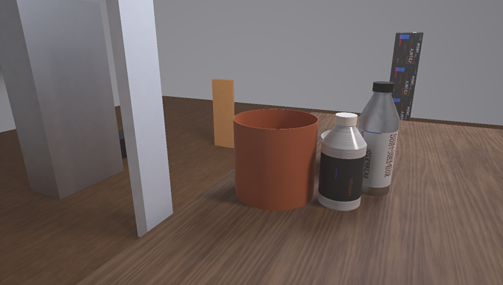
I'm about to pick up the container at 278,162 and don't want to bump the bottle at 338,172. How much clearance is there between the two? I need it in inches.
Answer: 0.3 inches
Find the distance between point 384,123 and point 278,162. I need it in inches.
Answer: 6.8 inches
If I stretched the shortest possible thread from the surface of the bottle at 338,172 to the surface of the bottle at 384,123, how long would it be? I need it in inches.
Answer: 0.6 inches
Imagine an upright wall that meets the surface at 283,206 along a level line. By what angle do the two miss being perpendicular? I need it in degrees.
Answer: 90°
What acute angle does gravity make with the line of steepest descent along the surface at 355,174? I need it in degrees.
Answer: 0°
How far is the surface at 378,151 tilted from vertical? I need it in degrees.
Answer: 0°
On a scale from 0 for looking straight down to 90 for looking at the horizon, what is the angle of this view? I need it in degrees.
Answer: 72°
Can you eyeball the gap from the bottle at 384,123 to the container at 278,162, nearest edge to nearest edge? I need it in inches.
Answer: 2.7 inches
